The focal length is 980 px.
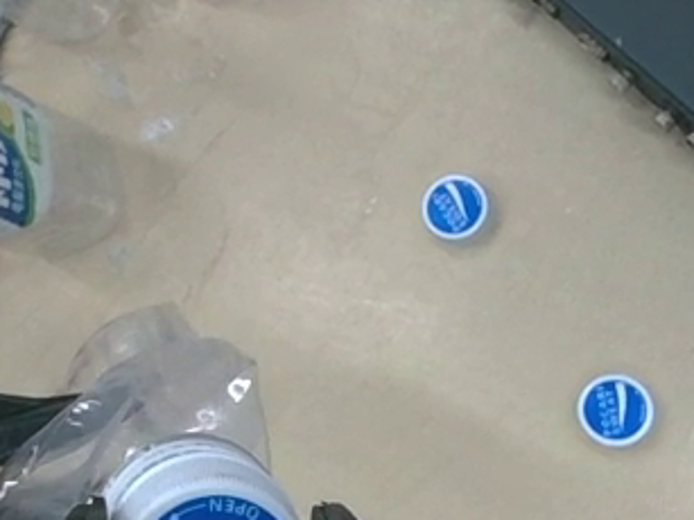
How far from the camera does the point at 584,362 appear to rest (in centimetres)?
43.5

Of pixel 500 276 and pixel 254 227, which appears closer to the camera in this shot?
pixel 500 276

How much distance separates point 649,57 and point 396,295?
0.147m

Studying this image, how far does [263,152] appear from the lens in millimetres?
493

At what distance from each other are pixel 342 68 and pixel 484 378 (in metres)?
0.165

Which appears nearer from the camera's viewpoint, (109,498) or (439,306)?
(109,498)

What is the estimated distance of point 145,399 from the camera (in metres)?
0.186

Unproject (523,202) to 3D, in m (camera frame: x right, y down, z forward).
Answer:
(0.077, -0.025, 0.452)

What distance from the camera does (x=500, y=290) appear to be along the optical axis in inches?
17.68

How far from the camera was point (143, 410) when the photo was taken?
7.20 inches

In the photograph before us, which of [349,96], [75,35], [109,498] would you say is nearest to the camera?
[109,498]

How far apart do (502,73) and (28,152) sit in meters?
0.219

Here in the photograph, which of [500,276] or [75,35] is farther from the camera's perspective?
[75,35]

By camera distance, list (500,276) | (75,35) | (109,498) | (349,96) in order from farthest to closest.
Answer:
(75,35) → (349,96) → (500,276) → (109,498)

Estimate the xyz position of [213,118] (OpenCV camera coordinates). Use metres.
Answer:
(-0.070, -0.073, 0.503)

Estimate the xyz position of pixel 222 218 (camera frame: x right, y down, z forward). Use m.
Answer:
(-0.064, -0.021, 0.494)

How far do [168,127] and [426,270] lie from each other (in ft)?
0.517

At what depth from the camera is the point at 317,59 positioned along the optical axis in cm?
49.2

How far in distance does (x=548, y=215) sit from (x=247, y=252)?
0.144 meters

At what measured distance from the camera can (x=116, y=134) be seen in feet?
1.706

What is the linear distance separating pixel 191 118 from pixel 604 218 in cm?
21.0

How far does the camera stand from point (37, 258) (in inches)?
20.61

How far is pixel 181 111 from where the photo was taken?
20.06 inches
